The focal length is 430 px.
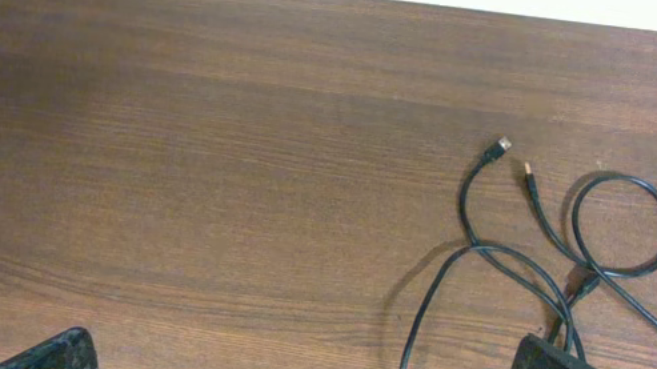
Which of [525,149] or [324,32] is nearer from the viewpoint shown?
[525,149]

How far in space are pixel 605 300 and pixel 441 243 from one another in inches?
6.68

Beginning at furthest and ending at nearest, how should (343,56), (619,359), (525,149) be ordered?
(343,56)
(525,149)
(619,359)

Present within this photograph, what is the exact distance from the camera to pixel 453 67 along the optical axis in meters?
0.531

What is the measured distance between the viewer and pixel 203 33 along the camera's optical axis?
53.7 centimetres

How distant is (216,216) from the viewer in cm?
45.1

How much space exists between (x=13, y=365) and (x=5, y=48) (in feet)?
1.973

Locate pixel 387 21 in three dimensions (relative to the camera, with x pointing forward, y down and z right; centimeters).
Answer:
(55.2, -20.3, 7.3)

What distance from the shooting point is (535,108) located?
51.3 centimetres

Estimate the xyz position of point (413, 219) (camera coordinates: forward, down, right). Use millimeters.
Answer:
(458, 37, 89)

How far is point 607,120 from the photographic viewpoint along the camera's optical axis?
511 mm

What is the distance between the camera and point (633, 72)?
53.7cm

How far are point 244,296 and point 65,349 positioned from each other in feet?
1.157

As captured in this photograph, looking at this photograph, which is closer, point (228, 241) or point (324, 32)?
point (228, 241)

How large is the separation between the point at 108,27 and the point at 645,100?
656mm

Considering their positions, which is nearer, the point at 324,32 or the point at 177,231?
the point at 177,231

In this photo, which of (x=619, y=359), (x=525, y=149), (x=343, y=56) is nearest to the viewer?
(x=619, y=359)

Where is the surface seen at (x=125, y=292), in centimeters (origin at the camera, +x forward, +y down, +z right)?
(41.8, 10.7, -20.2)

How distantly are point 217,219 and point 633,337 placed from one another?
42.9 cm

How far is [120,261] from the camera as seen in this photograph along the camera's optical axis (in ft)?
1.408

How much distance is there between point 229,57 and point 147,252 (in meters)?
0.250

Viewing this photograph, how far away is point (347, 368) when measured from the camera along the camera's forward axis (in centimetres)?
40.0

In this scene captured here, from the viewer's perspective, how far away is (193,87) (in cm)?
50.9
